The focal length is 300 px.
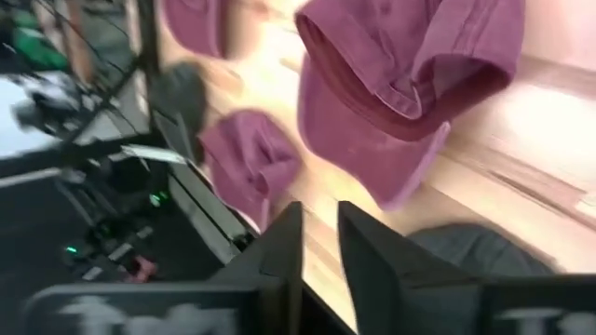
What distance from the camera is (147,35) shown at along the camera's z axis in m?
0.666

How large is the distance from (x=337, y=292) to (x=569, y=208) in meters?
0.311

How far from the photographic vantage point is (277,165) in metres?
0.408

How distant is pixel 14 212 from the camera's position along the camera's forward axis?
270.3 centimetres

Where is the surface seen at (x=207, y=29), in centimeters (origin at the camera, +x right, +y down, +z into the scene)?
(-14.6, -22.4, 49.2)

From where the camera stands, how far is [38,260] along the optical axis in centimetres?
243.0

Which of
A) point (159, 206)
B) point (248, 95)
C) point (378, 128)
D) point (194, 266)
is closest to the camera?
point (378, 128)

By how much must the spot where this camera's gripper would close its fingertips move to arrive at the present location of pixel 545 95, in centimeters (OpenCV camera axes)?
(16.6, -6.9, 10.3)

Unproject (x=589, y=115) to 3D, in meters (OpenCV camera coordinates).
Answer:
(0.194, -0.034, 0.199)

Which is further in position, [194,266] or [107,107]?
[194,266]

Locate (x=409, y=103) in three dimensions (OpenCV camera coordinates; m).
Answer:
(0.104, -0.058, 0.280)

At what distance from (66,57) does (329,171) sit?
180.9 centimetres

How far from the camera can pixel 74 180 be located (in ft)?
3.013

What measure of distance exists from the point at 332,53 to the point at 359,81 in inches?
1.44

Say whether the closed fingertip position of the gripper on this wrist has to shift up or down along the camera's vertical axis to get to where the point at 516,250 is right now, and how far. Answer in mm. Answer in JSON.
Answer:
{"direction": "down", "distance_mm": 51}

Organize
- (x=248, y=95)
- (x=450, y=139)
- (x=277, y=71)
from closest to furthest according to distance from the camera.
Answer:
(x=450, y=139)
(x=277, y=71)
(x=248, y=95)

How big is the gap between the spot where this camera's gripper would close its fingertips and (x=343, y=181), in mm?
275

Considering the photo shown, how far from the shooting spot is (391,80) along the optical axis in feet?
0.930

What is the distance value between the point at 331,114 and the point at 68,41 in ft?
5.597

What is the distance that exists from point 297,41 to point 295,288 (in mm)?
346

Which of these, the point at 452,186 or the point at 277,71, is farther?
the point at 277,71

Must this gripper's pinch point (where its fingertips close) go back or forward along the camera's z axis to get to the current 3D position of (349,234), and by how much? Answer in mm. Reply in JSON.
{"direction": "back", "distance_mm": 21}

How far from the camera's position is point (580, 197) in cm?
21.4

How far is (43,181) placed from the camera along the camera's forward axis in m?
3.057

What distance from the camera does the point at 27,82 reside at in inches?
69.95

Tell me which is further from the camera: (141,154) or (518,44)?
(141,154)

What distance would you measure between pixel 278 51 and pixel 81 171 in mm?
850
